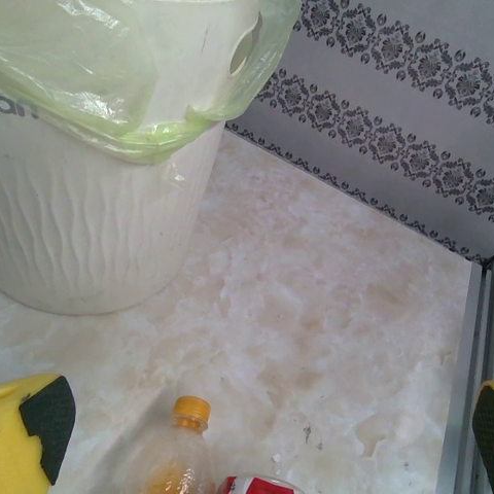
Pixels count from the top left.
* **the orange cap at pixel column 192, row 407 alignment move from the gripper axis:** left 0.064m, down 0.182m
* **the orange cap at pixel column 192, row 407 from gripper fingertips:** 0.254m
